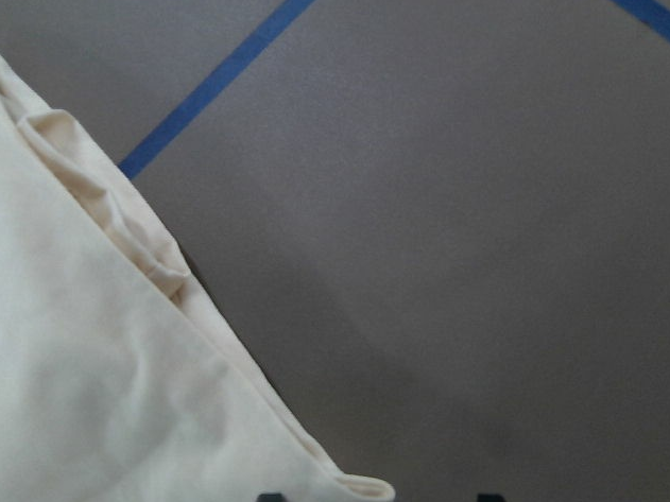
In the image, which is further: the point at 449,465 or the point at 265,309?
the point at 265,309

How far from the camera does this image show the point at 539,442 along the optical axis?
16.4 cm

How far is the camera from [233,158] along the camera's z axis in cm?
20.3

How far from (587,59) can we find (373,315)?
12.6 centimetres

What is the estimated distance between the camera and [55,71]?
0.227 metres

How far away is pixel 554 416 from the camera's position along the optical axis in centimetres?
16.5

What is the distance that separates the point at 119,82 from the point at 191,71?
0.113 feet

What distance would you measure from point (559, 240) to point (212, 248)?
131 mm

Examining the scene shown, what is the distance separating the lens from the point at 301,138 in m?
0.199

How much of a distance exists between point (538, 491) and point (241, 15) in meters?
0.219

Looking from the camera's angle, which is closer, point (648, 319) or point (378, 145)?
point (648, 319)

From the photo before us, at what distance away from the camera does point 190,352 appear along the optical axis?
0.534ft

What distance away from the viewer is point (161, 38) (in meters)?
0.220

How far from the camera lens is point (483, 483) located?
165 mm

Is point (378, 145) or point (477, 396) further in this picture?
point (378, 145)

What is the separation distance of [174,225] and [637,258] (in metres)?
0.174

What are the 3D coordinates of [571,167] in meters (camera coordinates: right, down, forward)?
(0.086, -0.031, 0.178)

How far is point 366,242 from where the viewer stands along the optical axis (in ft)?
0.613

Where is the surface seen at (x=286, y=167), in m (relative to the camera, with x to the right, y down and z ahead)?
(-0.020, -0.034, 0.198)

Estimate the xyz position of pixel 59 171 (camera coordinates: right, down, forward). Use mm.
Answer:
(-99, -29, 176)

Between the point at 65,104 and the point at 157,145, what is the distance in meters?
0.053
